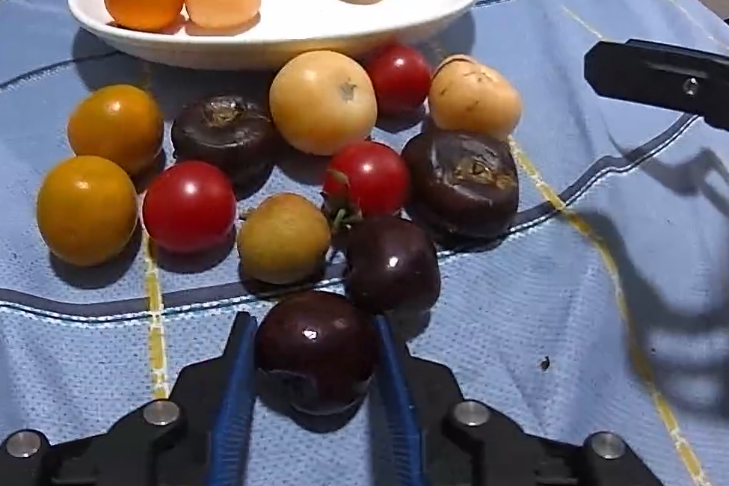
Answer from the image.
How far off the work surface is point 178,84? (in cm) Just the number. 0.0
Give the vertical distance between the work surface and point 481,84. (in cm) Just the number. 2.9
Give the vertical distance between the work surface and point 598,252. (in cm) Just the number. 0.0
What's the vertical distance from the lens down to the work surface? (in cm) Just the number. 13.1
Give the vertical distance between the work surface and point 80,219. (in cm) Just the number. 2.5
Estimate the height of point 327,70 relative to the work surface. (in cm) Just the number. 3.2
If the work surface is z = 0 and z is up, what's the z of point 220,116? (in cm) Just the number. 1.9
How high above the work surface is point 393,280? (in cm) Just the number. 1.9
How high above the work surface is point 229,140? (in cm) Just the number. 1.8
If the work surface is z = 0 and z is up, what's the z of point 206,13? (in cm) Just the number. 2.1
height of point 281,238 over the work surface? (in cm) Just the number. 1.8
